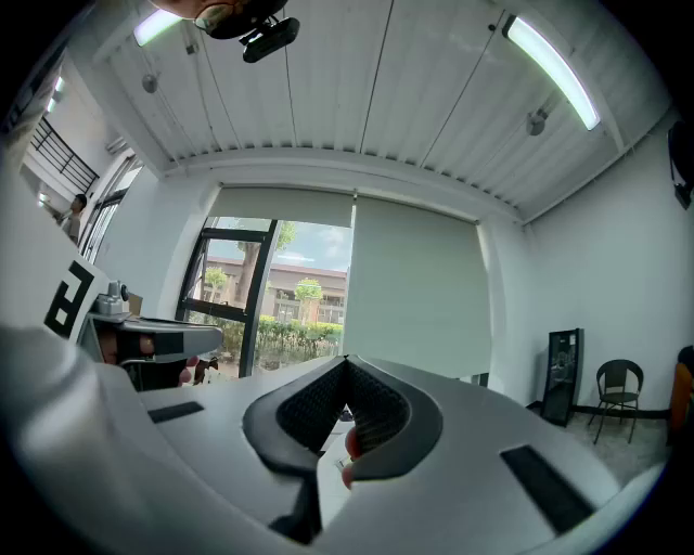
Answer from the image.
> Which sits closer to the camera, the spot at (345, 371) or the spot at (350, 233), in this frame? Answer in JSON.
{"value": "spot at (345, 371)"}
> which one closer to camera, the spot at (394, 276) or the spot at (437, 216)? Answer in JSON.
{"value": "spot at (394, 276)"}
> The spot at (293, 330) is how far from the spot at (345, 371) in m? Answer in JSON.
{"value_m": 1.50}
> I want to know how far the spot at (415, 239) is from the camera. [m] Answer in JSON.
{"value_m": 1.64}
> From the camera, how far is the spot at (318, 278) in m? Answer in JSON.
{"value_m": 1.57}
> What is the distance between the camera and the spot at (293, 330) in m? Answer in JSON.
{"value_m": 1.46}
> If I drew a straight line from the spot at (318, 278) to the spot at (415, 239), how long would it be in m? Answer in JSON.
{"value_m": 1.10}
